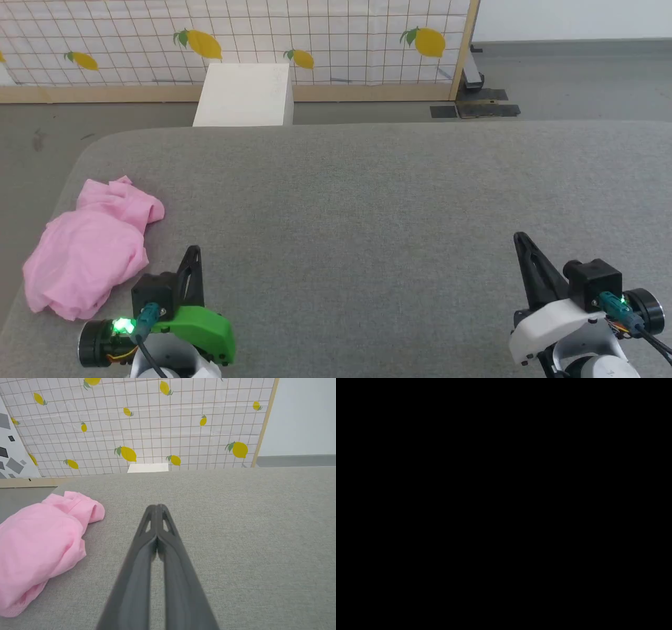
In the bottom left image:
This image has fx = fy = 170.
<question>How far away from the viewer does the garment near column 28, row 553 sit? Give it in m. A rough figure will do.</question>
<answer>About 0.18 m.</answer>
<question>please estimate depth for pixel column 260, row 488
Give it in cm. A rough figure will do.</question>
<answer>About 36 cm.</answer>
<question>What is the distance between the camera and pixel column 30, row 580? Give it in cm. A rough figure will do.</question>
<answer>About 17 cm.</answer>
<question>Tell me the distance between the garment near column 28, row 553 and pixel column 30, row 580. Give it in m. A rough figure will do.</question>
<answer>About 0.03 m.</answer>
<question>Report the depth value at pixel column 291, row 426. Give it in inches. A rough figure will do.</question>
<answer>About 38 in.</answer>
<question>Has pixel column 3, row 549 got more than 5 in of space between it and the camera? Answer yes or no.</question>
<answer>Yes.</answer>
